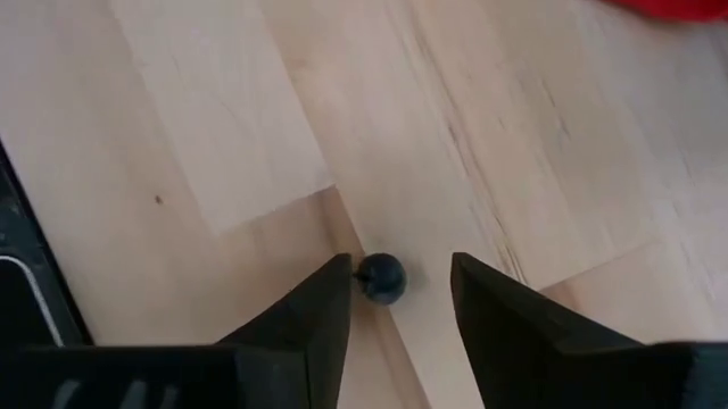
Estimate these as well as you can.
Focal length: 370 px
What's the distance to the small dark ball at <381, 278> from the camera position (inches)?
4.2in
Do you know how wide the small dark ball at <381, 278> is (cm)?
1.4cm
